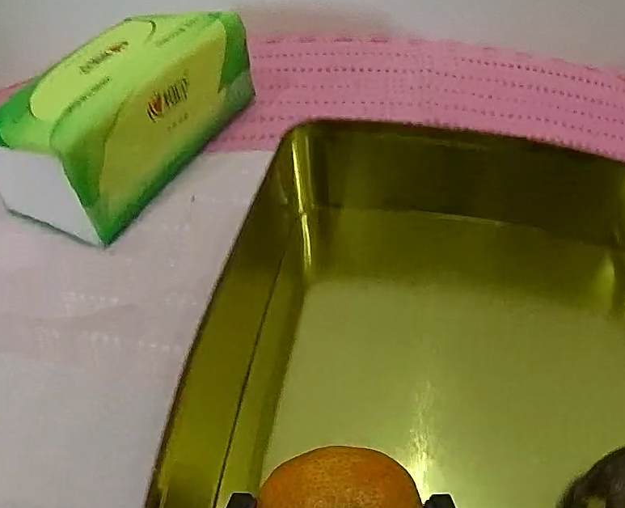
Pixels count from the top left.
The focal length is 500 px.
distance point x=594, y=136 and point x=371, y=403
Report lengths in centimetres. Round it. Number only. -> 22
Distance of point x=594, y=136 from the lens? Report lengths in centimetres. Round it. Number only. -> 26
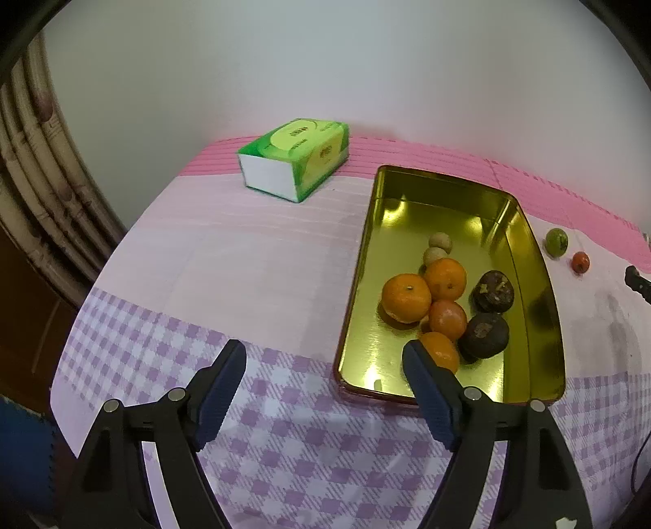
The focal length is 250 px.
distance point x=401, y=101 and point x=173, y=255
Report lengths in centimetres. Round it. Number only. -> 42
Distance of point x=461, y=195 from the lens? Report lengths in centimetres. Round it. Number only. -> 26
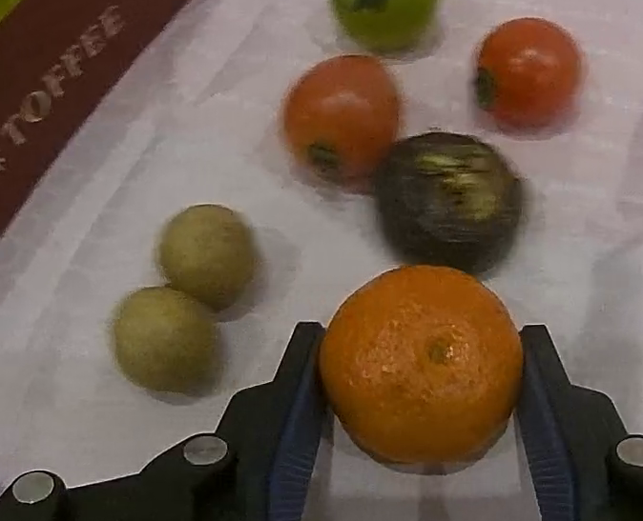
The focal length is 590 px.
distance point x=173, y=329 and point x=570, y=389
Report lengths in centimetres. Round it. Number only. -> 8
Distance of point x=353, y=482 from the lens? Report lengths in centimetres. Round it. Number only. -> 12
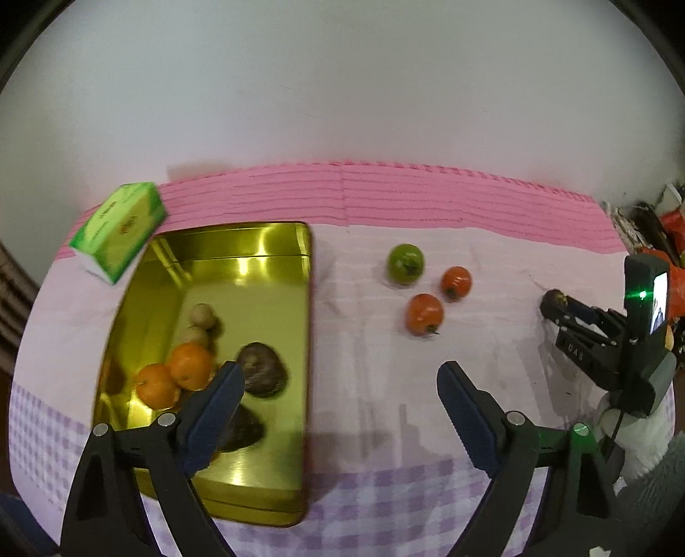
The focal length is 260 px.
distance point x=512, y=269 and point x=265, y=129
Report lengths in centimetres. Round it. Number only. -> 38
Distance of point x=165, y=400 from the lens? Report lengths in centimetres. Round it. Number only. -> 16
